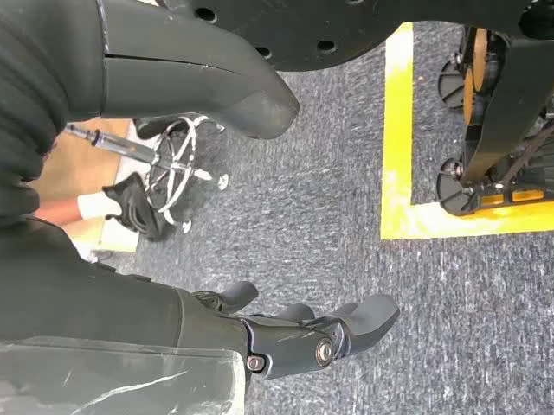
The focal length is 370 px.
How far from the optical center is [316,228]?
808mm

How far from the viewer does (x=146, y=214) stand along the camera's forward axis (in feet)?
4.23

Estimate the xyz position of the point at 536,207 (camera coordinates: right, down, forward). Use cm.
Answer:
(36.3, -0.1, 50.1)

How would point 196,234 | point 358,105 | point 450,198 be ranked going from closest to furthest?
point 450,198 → point 358,105 → point 196,234

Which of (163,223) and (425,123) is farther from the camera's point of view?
(163,223)

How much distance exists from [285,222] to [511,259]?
0.50m

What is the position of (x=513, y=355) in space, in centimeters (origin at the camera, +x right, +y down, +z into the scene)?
(31.7, 19.9, 47.7)

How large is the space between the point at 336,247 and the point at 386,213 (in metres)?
0.13

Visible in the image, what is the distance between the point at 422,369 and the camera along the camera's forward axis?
562 millimetres

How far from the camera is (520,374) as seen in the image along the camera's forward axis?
465mm

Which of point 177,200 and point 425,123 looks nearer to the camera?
point 425,123

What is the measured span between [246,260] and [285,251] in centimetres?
14.7

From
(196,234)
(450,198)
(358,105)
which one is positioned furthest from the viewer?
(196,234)

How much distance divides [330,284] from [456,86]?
17.04 inches

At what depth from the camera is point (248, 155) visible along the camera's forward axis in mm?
1082

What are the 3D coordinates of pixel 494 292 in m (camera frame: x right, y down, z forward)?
(0.312, 0.122, 0.514)

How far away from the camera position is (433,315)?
57.2 cm

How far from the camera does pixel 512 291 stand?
0.50 m

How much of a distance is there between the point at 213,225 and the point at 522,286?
83.5 cm

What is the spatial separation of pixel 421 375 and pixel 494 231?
0.816ft

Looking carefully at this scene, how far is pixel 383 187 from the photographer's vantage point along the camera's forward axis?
0.70 m

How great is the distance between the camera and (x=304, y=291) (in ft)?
2.59
